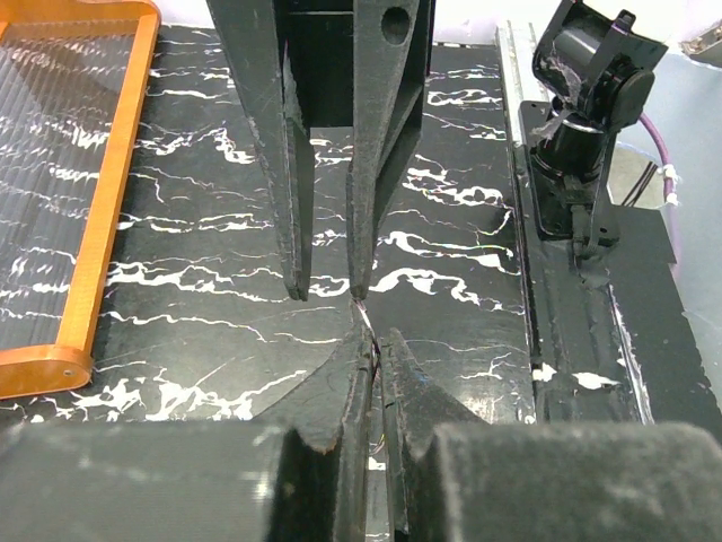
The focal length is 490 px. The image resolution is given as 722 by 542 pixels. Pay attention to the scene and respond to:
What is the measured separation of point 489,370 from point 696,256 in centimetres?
22.3

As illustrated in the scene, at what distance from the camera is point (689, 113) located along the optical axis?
21.00 inches

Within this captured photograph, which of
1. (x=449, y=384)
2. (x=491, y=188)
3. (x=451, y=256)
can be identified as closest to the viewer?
(x=449, y=384)

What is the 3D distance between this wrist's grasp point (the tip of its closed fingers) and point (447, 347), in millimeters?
210

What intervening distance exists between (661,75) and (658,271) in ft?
1.096

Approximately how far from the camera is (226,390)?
1.077 ft

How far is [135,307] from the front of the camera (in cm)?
36.8

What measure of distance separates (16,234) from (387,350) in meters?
0.414

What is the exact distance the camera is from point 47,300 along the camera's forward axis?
37.1 cm

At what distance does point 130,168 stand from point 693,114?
60.1 cm

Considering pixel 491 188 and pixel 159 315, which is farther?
pixel 491 188

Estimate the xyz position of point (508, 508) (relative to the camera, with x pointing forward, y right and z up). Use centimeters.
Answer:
(2.9, 0.9, -1.5)

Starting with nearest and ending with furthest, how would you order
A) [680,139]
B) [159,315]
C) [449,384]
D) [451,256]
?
[449,384] < [159,315] < [451,256] < [680,139]

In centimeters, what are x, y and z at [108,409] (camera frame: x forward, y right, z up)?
(32.0, -16.2, -8.9)

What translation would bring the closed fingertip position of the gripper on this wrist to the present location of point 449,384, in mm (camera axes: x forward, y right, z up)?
(181, 56, -58)

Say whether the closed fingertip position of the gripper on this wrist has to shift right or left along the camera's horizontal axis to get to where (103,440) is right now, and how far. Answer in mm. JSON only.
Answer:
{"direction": "left", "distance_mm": 22}

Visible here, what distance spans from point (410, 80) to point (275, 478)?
0.156m

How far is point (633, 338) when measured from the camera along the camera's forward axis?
0.350 m

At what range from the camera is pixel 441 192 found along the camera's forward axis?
1.469 feet

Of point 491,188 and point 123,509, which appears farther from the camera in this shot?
point 491,188

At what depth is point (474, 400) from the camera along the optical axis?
0.323 metres

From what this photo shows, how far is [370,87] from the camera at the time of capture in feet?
0.452

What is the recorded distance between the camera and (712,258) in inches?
15.79

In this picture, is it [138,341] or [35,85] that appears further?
[35,85]

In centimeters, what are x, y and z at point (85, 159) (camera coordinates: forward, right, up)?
(47.0, -26.0, 10.5)

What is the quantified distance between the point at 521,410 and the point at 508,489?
0.314 meters

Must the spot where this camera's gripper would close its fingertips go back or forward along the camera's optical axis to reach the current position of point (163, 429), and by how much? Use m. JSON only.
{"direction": "back", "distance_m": 0.115}
